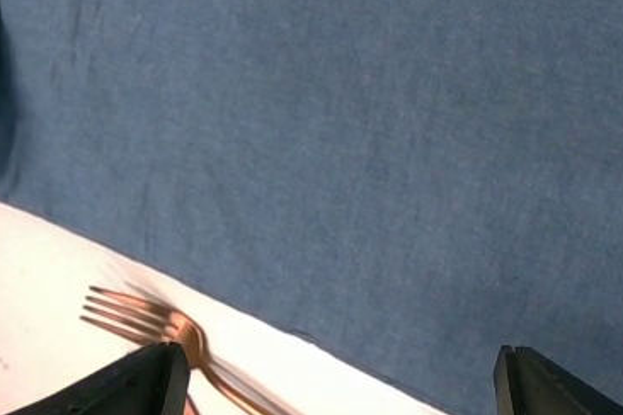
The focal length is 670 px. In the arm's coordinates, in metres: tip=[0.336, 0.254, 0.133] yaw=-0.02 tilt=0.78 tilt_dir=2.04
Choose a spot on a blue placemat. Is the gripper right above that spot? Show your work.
Blue placemat: pixel (485, 75)
Where the gripper would land: (472, 275)
Offset right in the picture ≈ 0.002 m
Offset up in the picture ≈ 0.070 m
Picture right, in the arm's axes = (cos(yaw), sin(yaw)) = (cos(-0.02), sin(-0.02)) = (1.000, -0.020)
Picture up, in the arm's axes = (-sin(yaw), cos(yaw)) = (0.020, 1.000)
Move = offset right * picture right + offset up * picture up = 0.002 * (1.000, -0.020) + 0.070 * (0.020, 1.000) = (0.003, 0.070) m
Goal = tip + move = (0.336, 0.254) + (0.003, 0.070) = (0.339, 0.324) m
Distance to move = sqrt(0.003^2 + 0.070^2) = 0.070 m
Lined up (within 0.02 m)? 0.070 >= 0.02, so no
